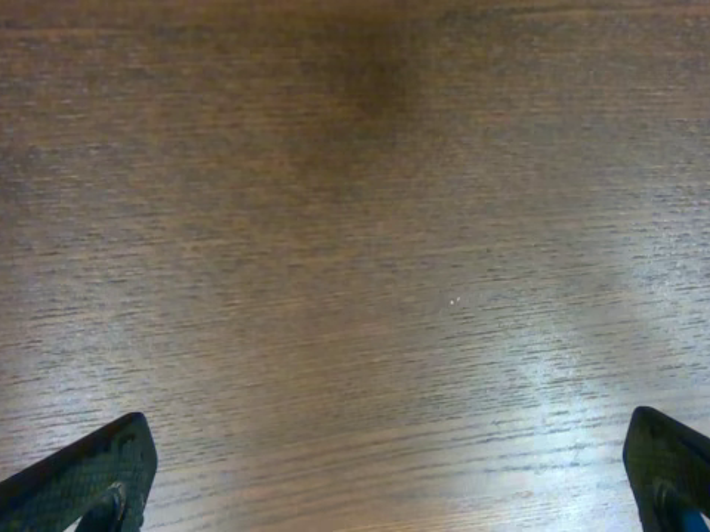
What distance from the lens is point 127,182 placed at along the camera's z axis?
12.8cm

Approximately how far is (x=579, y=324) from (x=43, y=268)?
0.530ft

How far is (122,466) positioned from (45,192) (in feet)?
0.25

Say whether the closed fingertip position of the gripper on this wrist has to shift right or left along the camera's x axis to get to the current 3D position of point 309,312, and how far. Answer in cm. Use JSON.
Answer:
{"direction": "left", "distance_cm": 2.0}

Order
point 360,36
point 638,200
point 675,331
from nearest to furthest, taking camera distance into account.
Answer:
point 360,36
point 638,200
point 675,331

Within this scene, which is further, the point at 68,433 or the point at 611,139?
the point at 68,433

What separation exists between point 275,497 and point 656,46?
0.623 feet

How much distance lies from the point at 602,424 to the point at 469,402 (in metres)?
0.06

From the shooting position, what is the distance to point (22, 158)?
124 millimetres

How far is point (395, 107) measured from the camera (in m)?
0.12

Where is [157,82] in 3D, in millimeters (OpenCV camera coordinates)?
(-47, -44, 118)

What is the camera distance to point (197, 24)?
113 millimetres

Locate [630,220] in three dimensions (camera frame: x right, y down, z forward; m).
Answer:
(0.084, -0.014, 0.140)

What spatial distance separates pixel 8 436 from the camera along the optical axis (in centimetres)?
16.0

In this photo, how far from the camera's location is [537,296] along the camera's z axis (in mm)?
150

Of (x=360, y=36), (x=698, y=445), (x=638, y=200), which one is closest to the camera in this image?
(x=698, y=445)

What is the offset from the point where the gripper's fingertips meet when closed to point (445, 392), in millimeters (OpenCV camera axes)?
(25, 10, 69)

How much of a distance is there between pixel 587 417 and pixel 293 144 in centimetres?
14.5

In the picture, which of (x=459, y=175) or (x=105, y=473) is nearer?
(x=105, y=473)

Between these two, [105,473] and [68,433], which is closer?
[105,473]

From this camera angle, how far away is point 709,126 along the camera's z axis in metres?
0.13

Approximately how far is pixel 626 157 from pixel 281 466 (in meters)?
0.15

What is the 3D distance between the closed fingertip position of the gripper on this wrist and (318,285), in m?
0.06

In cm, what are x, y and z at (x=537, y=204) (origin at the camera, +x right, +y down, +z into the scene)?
(5.3, -1.8, 13.6)

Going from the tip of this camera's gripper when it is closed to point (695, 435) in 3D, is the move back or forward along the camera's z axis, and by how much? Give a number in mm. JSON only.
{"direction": "back", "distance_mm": 21}

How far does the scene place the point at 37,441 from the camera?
162mm

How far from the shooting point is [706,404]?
0.575ft
